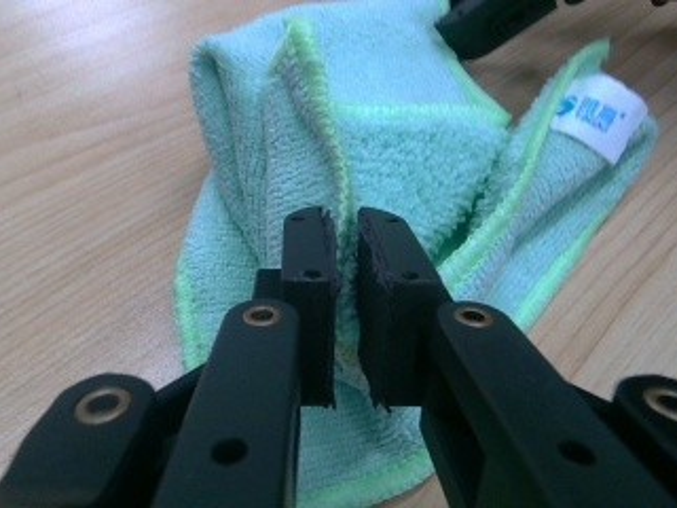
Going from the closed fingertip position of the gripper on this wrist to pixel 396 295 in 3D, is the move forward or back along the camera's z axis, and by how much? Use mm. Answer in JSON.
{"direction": "back", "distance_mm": 33}

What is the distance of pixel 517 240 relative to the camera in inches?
5.92

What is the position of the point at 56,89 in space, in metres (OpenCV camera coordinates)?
(-0.112, -0.065, 0.174)

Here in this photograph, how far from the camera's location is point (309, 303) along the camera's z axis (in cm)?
8.0

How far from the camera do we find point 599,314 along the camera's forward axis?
0.157m

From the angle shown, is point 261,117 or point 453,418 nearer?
point 453,418

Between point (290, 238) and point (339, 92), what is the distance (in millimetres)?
64

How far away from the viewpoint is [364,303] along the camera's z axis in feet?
0.313

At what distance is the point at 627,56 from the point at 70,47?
0.248m

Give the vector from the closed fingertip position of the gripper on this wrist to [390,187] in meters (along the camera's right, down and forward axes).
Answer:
(0.011, -0.021, 0.017)

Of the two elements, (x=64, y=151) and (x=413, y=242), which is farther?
(x=64, y=151)

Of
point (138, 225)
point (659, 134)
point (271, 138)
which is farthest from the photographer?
point (659, 134)

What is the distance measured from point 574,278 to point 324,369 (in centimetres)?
11.6

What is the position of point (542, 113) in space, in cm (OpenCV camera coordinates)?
(6.9, -4.8, 15.9)

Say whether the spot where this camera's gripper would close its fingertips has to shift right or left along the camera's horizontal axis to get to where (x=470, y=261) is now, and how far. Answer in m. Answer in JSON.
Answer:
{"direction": "right", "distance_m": 0.033}

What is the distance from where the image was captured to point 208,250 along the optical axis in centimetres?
14.0

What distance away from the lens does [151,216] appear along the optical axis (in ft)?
0.505

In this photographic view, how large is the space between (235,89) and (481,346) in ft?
0.333

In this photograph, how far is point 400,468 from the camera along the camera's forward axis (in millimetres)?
114

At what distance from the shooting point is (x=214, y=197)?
15.4cm

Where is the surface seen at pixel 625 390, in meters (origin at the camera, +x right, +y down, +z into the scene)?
(0.037, 0.018, 0.062)

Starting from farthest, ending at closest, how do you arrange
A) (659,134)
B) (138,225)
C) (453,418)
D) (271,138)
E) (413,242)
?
(659,134)
(138,225)
(271,138)
(413,242)
(453,418)

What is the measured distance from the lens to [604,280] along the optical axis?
0.534ft

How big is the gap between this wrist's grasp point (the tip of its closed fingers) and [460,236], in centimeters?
4.8

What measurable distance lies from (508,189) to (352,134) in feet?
0.165

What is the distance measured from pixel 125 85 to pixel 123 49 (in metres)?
0.021

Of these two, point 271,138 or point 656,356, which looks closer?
point 271,138
